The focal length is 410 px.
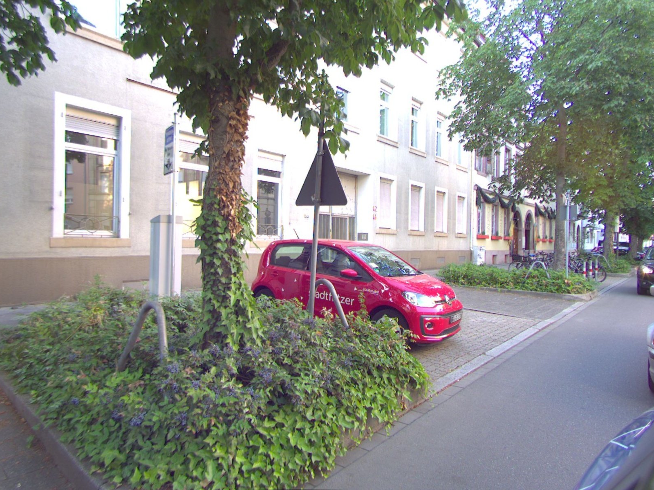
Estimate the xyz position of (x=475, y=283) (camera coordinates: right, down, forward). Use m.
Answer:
(4.81, 1.20, 13.56)

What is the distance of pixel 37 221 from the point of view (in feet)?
23.0

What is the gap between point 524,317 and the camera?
27.8 feet

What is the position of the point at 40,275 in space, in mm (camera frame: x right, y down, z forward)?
(-5211, 526, 7037)

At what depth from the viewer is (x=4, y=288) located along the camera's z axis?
660cm

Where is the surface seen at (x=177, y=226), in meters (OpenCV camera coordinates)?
(-12.92, -1.60, 34.23)

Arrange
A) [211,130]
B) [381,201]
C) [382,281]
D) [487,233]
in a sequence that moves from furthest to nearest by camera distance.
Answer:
[487,233]
[381,201]
[382,281]
[211,130]

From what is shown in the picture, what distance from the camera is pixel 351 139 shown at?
3237 mm

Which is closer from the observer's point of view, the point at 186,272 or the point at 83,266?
the point at 83,266

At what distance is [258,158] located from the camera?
11.2m

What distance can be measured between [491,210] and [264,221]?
1676 centimetres

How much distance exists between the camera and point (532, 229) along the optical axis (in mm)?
33653

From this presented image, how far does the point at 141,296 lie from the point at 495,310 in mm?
7309

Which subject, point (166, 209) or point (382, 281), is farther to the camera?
point (166, 209)

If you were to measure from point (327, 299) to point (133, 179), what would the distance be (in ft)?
16.9

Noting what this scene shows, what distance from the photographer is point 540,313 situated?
29.4 feet

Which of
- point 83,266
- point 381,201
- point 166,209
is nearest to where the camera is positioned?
point 83,266

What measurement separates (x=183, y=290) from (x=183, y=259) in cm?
70

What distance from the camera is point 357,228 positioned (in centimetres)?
1565

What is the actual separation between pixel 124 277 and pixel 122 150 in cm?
256

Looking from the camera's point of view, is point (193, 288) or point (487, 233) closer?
point (193, 288)

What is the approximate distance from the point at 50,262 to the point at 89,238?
2.64ft

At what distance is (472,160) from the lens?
22.9m
